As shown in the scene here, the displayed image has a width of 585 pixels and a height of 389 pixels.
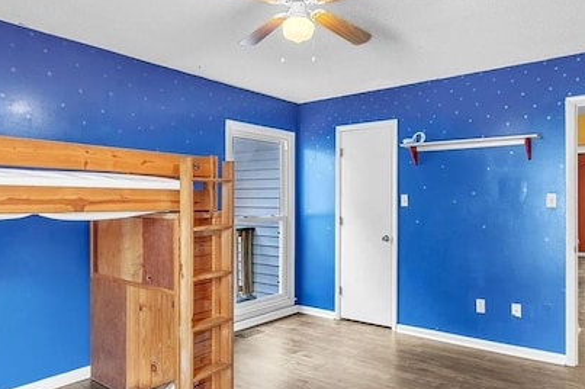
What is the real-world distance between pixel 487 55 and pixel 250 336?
326cm

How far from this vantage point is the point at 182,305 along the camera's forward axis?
2646 millimetres

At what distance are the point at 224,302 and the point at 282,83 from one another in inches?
92.7

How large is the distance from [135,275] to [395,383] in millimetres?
1966

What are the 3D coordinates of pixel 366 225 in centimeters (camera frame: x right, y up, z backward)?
(79, -33, -471)

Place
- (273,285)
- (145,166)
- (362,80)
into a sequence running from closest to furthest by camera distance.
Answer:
(145,166), (362,80), (273,285)

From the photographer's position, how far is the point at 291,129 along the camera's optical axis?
520 centimetres

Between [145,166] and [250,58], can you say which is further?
[250,58]

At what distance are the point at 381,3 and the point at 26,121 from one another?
240cm

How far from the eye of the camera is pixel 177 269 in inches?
105

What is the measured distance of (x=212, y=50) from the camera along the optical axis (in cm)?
345

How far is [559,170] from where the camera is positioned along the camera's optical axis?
3491 millimetres

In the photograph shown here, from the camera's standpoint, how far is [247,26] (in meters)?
2.99

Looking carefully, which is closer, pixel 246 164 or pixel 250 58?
pixel 250 58

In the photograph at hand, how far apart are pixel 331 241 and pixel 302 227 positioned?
0.43 meters

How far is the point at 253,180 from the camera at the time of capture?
17.9 feet

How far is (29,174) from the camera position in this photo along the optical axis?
6.86 feet

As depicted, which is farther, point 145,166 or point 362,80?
point 362,80

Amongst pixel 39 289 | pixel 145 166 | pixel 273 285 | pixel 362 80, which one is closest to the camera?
pixel 145 166

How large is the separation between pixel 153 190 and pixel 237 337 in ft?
7.49

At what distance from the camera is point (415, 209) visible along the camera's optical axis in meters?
4.33

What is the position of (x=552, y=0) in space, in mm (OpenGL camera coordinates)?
(1489, 1107, -2516)

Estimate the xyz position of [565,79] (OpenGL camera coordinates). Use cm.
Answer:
(216, 91, -347)
